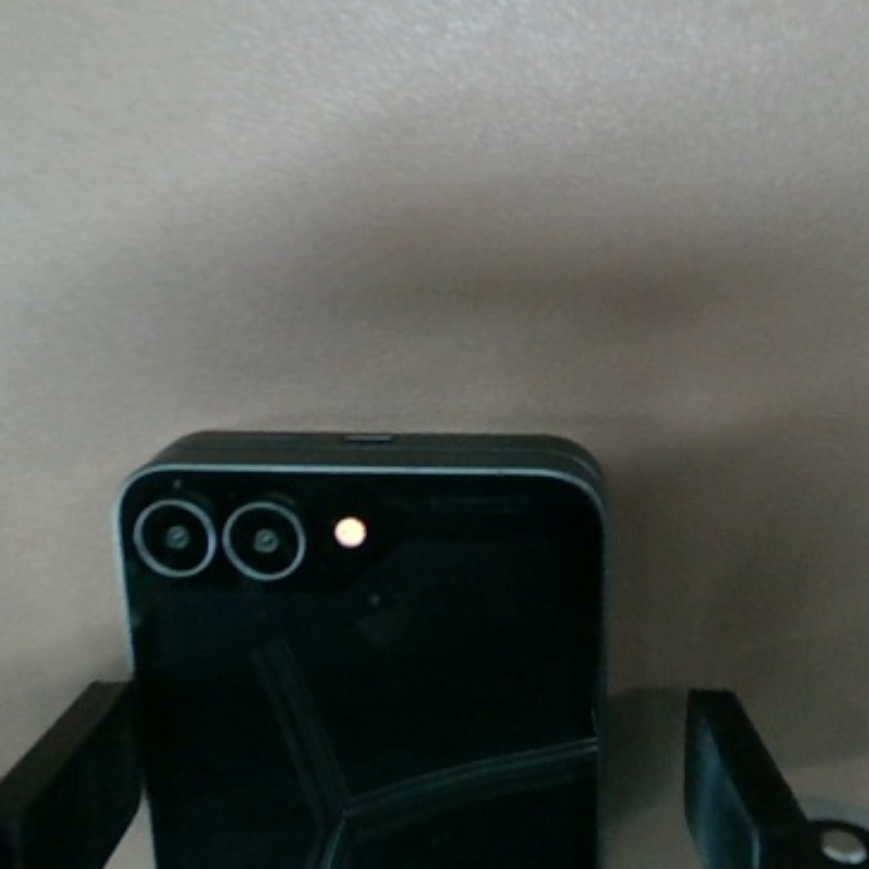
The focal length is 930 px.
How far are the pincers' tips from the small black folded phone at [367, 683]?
0.033m

